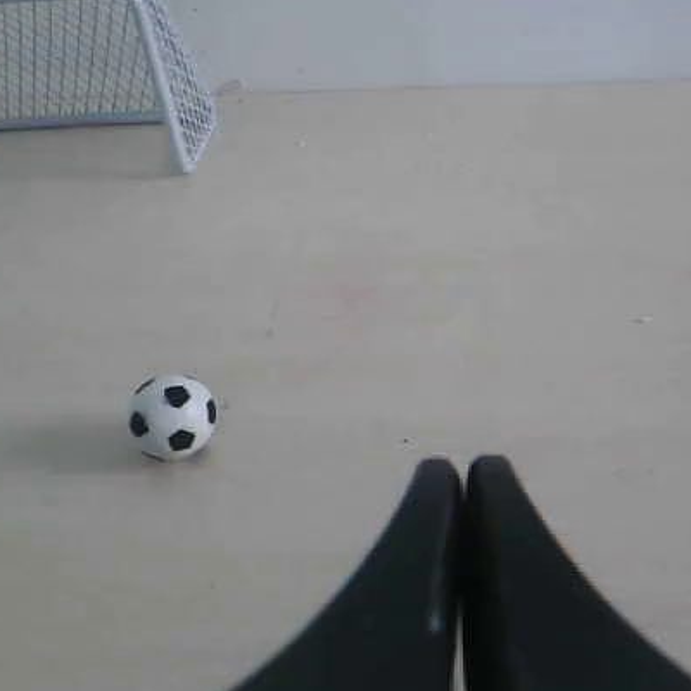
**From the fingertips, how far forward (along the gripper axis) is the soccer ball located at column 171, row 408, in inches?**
8.1in.

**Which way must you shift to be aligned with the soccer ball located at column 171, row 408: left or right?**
Left.

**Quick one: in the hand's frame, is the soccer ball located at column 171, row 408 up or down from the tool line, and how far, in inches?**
Down 3.6in.

